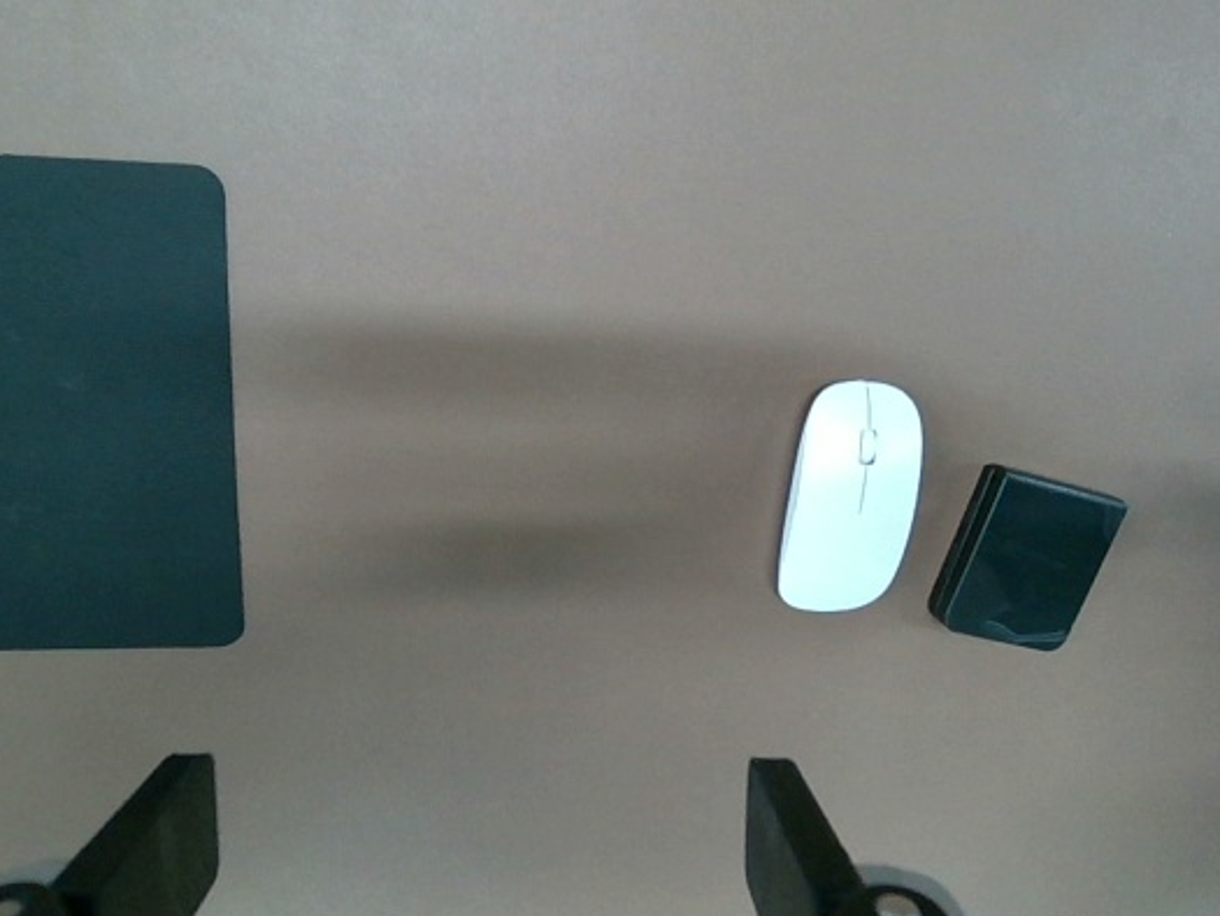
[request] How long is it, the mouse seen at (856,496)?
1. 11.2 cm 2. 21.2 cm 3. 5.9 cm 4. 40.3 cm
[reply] 1
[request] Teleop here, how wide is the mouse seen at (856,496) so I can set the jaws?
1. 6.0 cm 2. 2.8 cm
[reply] 1
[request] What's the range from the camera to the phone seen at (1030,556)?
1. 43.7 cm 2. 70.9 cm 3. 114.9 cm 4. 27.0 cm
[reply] 1
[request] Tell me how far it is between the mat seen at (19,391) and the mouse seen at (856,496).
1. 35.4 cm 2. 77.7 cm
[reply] 1
